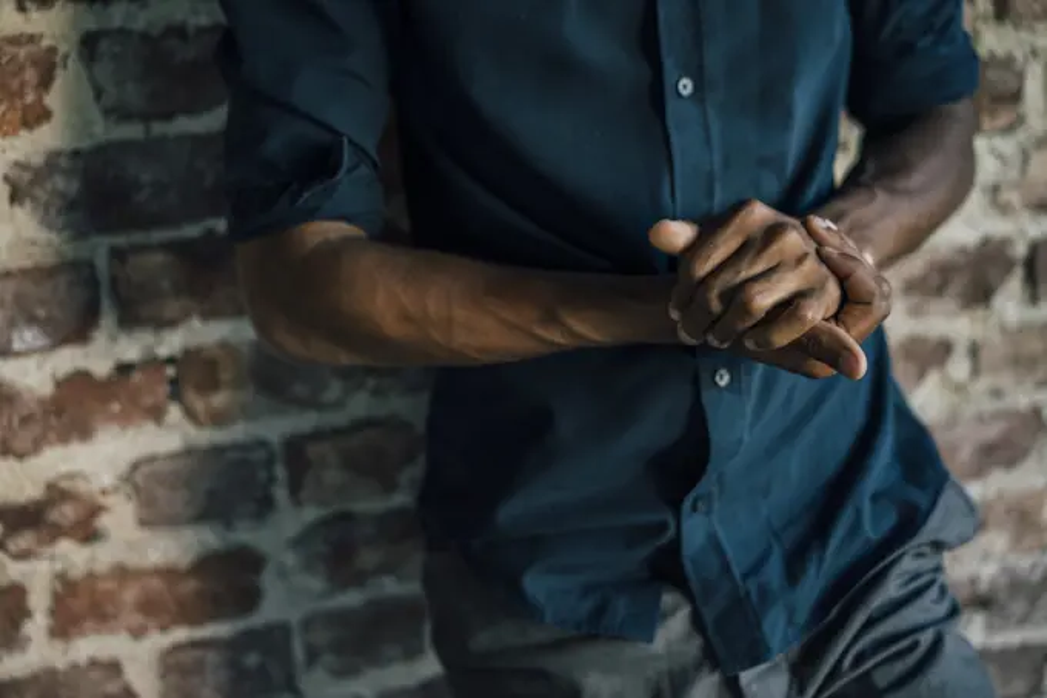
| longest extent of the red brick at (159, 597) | 20 cm |
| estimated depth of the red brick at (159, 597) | 174 cm |
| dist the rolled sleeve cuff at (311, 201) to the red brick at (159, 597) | 50 cm |
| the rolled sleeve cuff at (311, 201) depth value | 144 cm |
